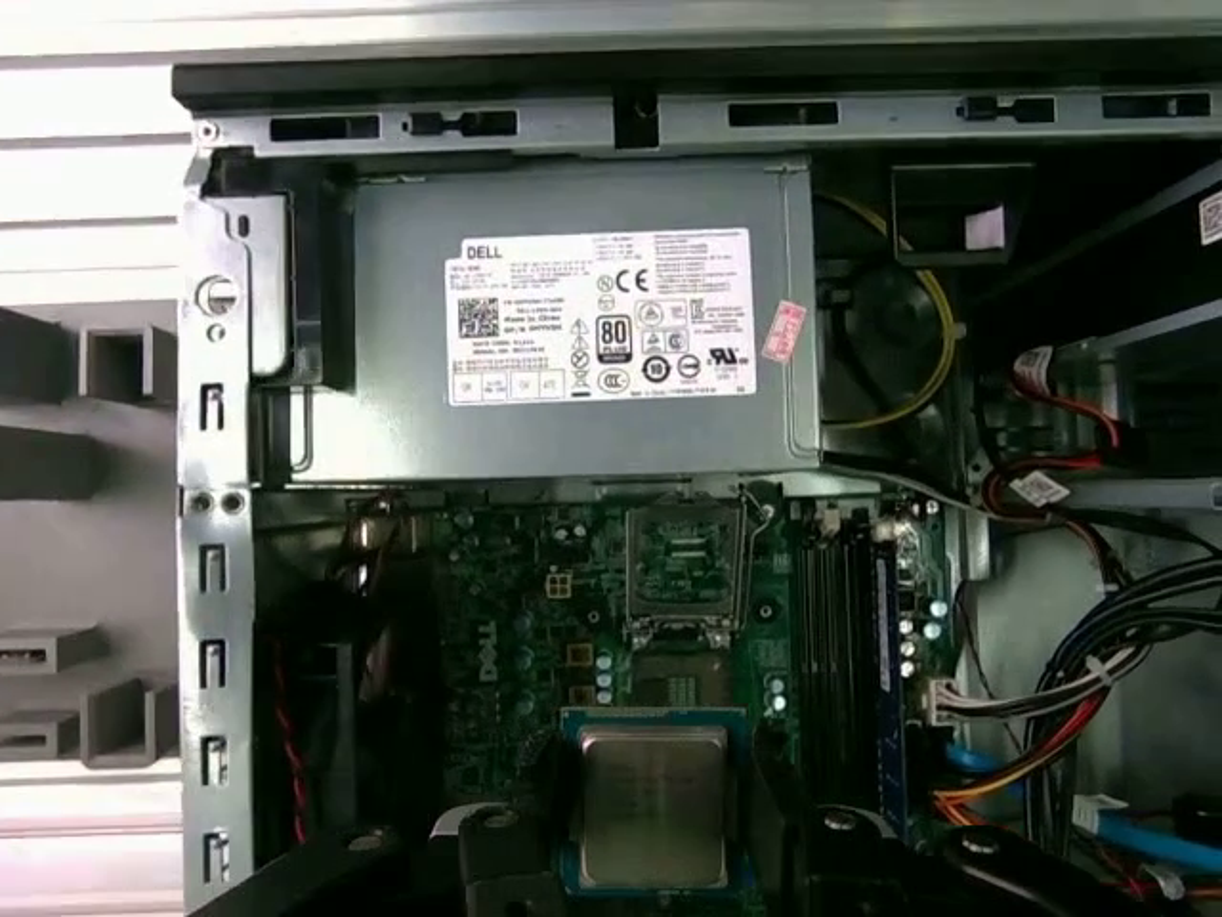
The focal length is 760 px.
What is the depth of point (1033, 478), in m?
0.255
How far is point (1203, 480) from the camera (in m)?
0.202
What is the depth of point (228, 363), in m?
0.178
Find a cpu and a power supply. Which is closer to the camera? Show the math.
Cpu: pixel (653, 791), depth ≈ 15.1 cm
Power supply: pixel (575, 316), depth ≈ 19.1 cm
Compare the depths: 15.1 < 19.1
Closer: cpu
